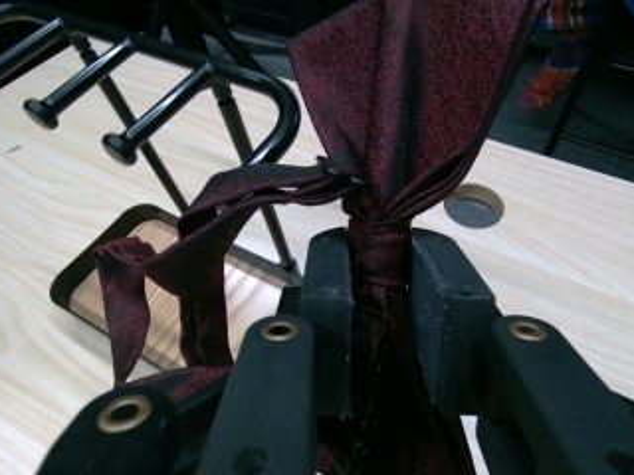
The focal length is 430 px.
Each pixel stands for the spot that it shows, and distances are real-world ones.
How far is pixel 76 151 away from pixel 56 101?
12.42 inches

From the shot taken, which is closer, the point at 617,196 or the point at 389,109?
the point at 389,109

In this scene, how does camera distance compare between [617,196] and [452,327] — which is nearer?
[452,327]

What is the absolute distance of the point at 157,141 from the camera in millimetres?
443

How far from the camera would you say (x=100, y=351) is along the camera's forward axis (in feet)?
1.030

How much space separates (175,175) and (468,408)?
38.3 centimetres

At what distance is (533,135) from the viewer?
1204 mm

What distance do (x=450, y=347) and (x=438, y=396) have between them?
0.034 feet

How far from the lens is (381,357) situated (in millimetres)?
89

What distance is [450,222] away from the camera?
34.8 cm

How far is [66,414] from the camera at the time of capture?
29.0cm

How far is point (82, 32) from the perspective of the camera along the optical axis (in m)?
0.199

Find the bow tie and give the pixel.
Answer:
[387,109]

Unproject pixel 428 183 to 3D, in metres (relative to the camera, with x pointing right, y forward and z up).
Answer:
(0.024, 0.092, 0.012)

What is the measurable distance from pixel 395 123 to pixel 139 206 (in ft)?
1.021

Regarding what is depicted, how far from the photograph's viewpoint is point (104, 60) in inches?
7.31

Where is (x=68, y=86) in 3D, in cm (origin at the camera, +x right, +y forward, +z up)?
(-9.7, 17.2, 5.9)

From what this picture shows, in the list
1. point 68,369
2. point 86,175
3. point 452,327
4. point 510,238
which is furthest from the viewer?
point 86,175
